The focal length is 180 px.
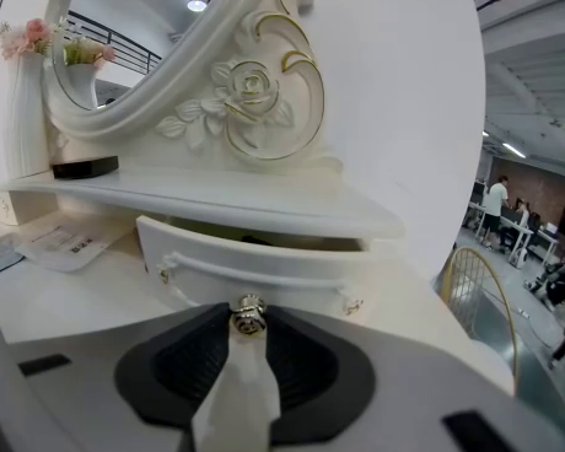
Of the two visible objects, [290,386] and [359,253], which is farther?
[359,253]

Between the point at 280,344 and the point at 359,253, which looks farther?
the point at 359,253

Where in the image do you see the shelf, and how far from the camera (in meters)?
[237, 205], 0.102 meters

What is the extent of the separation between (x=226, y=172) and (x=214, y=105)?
8.5cm

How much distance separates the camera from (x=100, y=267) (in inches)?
5.56

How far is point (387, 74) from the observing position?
0.185 metres

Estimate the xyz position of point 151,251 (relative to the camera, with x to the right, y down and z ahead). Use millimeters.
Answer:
(-92, 19, 111)

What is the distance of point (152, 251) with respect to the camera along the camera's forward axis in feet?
0.363

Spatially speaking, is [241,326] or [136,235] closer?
[241,326]

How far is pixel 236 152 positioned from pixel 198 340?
0.201 metres

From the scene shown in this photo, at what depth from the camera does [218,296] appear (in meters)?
0.113

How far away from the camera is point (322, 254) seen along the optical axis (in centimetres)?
10.7

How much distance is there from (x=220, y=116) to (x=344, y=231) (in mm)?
194

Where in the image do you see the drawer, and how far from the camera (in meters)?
(261, 259), 0.105 meters

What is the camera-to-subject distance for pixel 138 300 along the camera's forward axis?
0.412 ft

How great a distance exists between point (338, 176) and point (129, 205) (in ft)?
0.723

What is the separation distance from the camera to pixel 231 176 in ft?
0.624

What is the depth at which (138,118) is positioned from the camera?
178mm

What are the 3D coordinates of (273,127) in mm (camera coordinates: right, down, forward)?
(-8, -112, 194)
